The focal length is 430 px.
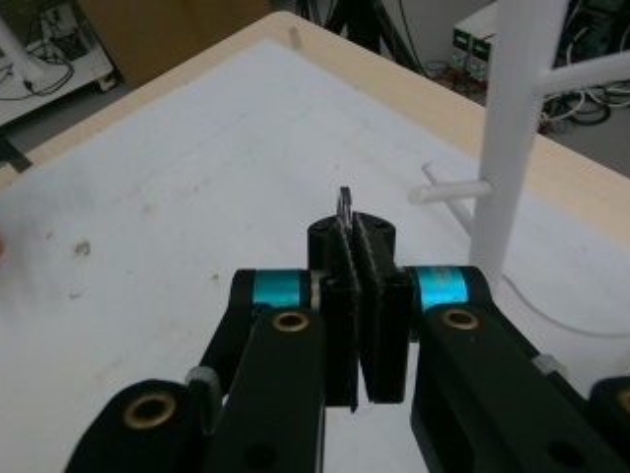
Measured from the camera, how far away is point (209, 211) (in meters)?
0.41

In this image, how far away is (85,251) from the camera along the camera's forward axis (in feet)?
1.35

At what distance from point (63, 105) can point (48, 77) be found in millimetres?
126

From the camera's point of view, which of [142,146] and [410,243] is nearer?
[410,243]

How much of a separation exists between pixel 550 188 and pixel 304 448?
384 mm

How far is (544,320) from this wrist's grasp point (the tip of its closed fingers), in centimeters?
22.9

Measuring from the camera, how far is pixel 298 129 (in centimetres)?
46.0

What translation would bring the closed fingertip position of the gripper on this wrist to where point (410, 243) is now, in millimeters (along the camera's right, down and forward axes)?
(71, -1, 234)

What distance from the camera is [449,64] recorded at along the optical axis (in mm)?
1577

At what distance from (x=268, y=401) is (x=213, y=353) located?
0.02m

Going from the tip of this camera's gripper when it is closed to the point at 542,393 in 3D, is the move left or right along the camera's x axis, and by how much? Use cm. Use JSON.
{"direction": "right", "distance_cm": 2.3}

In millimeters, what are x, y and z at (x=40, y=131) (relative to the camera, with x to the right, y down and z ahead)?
(-1146, -440, 1740)

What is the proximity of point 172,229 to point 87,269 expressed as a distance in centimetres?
8.7

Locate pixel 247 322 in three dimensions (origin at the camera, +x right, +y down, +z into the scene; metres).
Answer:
(-0.013, 0.016, 0.082)

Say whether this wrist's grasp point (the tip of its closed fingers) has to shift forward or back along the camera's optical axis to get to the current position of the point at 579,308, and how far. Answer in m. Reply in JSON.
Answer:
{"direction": "forward", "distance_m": 0.175}

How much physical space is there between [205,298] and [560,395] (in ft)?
1.06

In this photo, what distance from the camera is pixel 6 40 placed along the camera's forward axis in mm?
1712

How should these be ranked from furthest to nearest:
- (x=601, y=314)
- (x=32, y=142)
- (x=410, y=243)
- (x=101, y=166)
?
(x=32, y=142) > (x=101, y=166) > (x=410, y=243) > (x=601, y=314)

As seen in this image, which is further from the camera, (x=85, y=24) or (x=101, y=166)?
(x=85, y=24)

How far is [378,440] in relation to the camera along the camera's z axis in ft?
0.88

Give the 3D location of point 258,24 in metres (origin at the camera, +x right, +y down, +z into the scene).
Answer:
(-0.085, -0.321, 0.643)

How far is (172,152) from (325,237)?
1.378 ft

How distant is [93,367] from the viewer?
33.4 cm

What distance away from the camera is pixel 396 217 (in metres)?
0.36

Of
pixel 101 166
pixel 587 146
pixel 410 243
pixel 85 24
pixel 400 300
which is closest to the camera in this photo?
pixel 400 300

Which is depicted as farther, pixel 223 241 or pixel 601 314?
pixel 223 241

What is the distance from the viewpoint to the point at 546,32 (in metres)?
0.14
